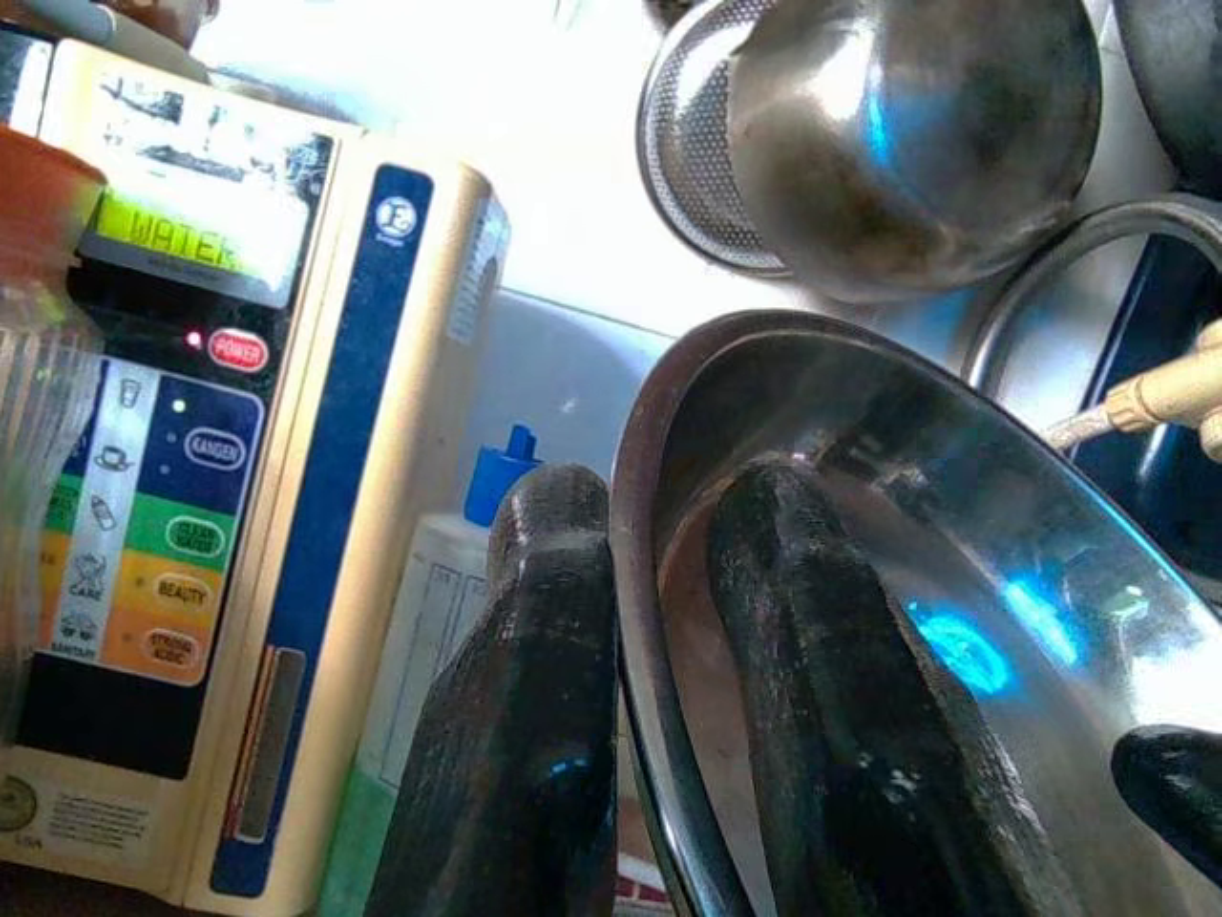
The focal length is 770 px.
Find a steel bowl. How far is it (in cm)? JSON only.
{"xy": [913, 138], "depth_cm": 33.9}
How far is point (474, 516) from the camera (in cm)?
26.8
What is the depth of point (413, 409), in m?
0.253
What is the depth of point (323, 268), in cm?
24.5
